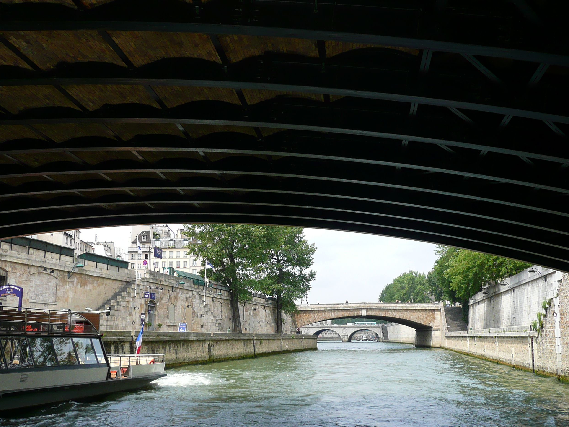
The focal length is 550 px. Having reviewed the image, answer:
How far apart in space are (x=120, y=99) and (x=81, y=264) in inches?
952

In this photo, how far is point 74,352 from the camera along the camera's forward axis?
17280 mm

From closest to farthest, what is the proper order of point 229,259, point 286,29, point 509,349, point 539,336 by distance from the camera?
point 286,29 → point 539,336 → point 509,349 → point 229,259

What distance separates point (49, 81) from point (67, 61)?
0.55 metres

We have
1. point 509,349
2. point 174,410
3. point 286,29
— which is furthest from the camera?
point 509,349

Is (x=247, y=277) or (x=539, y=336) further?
(x=247, y=277)

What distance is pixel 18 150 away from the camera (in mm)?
10995

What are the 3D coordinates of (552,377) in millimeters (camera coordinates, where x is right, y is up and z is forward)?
(11312, -6952, 23844)

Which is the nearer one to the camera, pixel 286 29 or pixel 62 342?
pixel 286 29

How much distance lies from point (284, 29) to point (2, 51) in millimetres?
4647

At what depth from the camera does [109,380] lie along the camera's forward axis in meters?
18.0

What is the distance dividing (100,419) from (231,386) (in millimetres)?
7903

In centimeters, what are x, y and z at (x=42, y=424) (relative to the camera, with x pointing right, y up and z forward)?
(-584, -509, 1297)

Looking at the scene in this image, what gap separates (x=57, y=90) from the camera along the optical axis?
31.3ft

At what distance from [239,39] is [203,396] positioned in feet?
43.9

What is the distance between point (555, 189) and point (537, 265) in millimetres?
19183

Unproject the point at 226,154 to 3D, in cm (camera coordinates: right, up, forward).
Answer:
(-143, 144, 1328)

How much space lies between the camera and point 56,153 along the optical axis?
42.3 ft

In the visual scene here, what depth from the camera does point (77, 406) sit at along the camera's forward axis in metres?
16.0

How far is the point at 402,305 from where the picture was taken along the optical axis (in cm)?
6316

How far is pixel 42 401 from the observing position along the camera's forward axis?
15.1 metres

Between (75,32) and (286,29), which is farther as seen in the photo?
(75,32)

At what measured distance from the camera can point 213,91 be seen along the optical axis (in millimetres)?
9783
